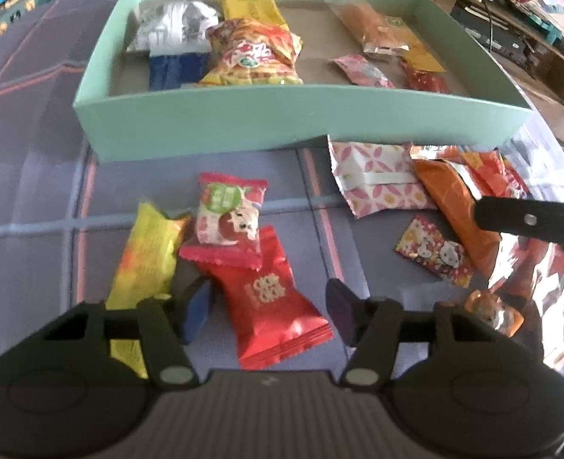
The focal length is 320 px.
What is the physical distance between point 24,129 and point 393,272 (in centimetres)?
30.5

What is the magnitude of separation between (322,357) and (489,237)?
131 millimetres

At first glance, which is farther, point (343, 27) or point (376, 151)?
point (343, 27)

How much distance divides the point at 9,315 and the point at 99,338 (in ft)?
0.448

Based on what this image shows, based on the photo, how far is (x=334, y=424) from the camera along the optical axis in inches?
1.91

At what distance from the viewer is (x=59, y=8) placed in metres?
0.284

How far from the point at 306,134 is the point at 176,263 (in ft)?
0.388

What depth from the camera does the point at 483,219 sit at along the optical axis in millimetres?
149

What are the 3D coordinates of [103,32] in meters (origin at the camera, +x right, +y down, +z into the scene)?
(-0.131, -0.144, 0.172)

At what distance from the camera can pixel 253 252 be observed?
16.0cm

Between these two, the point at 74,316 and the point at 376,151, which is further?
the point at 376,151

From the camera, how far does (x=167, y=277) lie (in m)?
0.150

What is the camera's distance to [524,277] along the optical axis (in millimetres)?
188

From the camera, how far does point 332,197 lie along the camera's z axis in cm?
20.5

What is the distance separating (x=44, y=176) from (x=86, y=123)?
2.56 inches

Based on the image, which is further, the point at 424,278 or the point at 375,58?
the point at 375,58

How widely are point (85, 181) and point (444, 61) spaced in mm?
407

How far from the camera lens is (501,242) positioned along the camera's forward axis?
17.4 centimetres

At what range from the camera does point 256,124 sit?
0.188 metres

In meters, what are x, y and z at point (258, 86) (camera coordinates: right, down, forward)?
(-0.013, -0.078, 0.161)

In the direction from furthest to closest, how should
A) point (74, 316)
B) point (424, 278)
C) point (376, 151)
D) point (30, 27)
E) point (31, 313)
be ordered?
1. point (30, 27)
2. point (376, 151)
3. point (424, 278)
4. point (31, 313)
5. point (74, 316)

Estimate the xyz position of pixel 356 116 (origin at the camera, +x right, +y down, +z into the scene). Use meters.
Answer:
(0.050, -0.075, 0.197)

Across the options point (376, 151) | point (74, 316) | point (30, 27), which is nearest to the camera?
point (74, 316)
